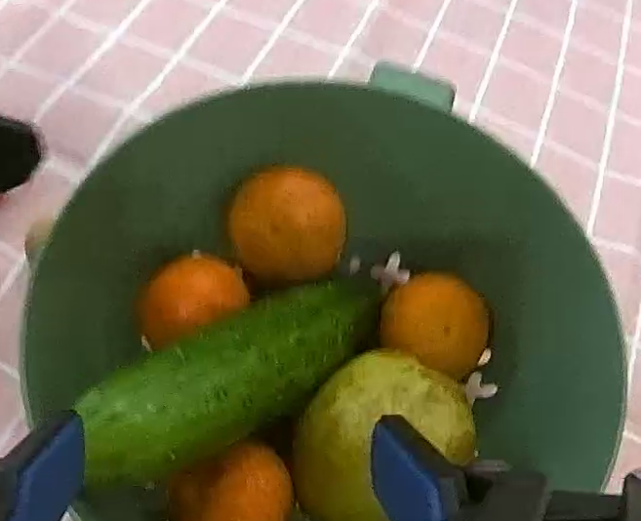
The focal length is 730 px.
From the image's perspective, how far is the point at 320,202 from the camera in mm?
273

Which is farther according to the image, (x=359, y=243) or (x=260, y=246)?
(x=359, y=243)

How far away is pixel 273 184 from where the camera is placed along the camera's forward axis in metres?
0.28

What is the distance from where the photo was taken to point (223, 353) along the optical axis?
8.78 inches

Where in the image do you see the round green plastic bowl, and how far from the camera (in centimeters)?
(583, 300), 25.0 centimeters

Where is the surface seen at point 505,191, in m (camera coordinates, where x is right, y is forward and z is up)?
(0.070, 0.269, 0.026)

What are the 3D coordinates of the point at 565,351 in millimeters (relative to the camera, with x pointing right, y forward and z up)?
(91, 257, -33)

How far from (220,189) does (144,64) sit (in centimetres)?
12.0

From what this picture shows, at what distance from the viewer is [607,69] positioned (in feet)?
1.37

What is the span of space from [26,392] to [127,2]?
0.871ft

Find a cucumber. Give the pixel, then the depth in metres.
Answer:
(222, 383), 0.215 metres

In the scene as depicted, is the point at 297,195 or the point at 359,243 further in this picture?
the point at 359,243

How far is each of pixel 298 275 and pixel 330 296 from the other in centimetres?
1.6

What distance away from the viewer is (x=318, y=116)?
27.7 centimetres

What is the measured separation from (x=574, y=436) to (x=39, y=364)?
17.8 centimetres

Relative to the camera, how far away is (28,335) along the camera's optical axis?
210mm

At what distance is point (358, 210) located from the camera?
30.8 cm

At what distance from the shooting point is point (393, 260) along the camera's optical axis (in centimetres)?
31.7

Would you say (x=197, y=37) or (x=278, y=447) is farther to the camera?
(x=197, y=37)
